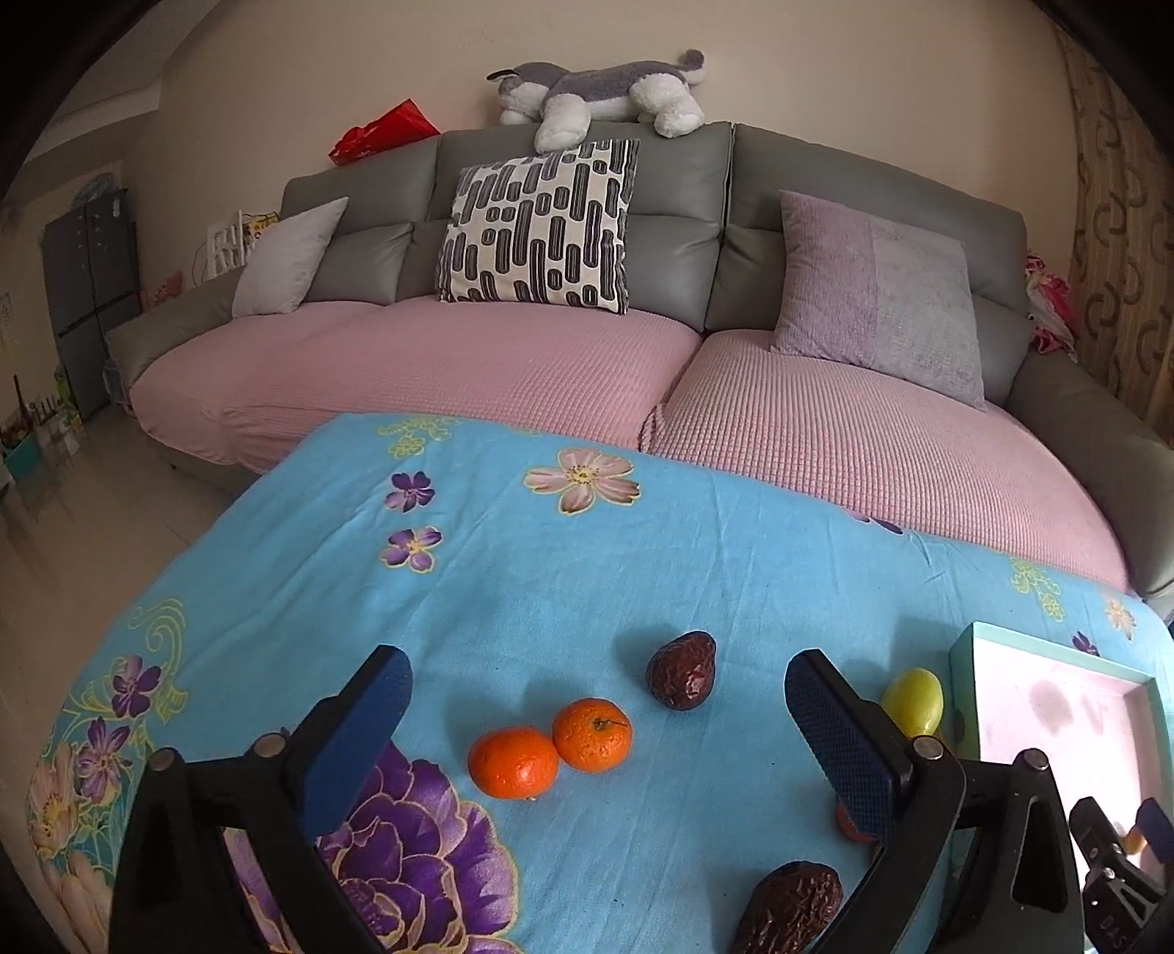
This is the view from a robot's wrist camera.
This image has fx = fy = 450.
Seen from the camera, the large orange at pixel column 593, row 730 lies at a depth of 180 millimetres.
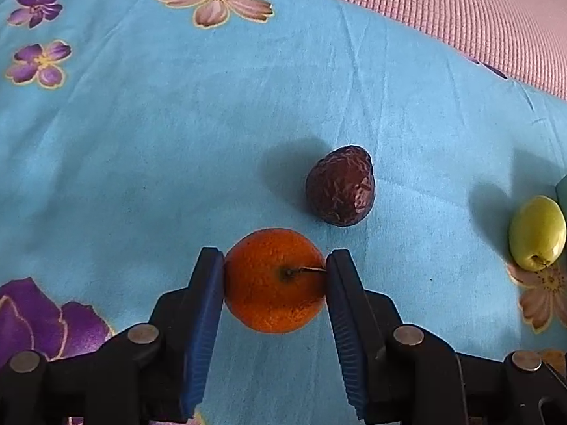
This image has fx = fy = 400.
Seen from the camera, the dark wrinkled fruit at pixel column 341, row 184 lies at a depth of 181 millimetres.
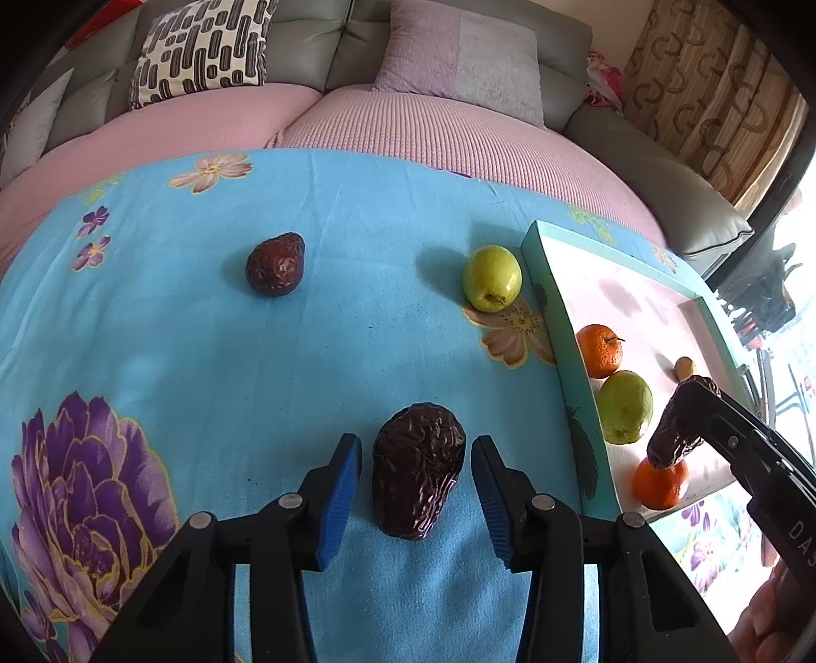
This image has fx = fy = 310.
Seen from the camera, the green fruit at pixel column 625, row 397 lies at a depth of 145 millimetres.
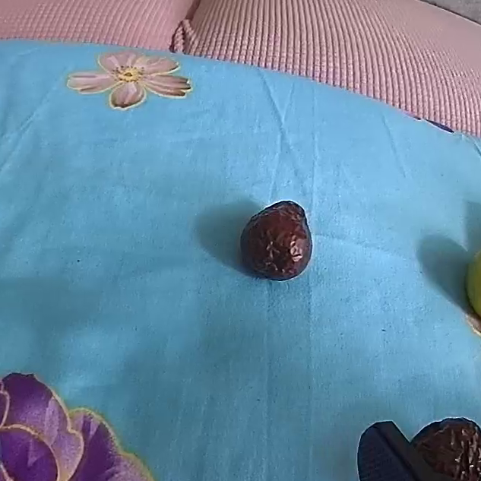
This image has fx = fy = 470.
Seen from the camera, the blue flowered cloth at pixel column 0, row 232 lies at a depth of 221 millimetres.
